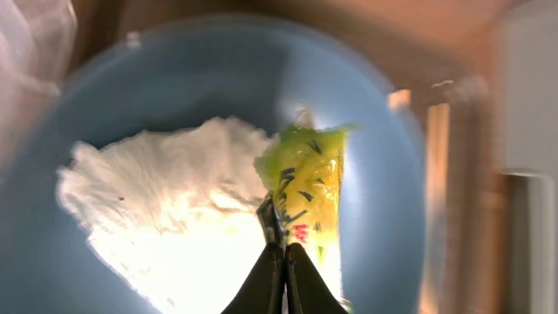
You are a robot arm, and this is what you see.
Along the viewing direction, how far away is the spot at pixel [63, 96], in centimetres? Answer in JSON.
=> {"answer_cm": 12.7}
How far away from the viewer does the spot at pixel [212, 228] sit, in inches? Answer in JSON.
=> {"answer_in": 4.8}
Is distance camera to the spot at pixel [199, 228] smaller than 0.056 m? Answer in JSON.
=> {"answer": false}
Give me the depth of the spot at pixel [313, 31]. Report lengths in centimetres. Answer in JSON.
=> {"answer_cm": 19.0}
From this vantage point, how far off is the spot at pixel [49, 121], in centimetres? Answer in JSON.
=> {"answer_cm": 12.4}
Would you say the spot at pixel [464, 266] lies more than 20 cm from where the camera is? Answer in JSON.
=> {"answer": true}
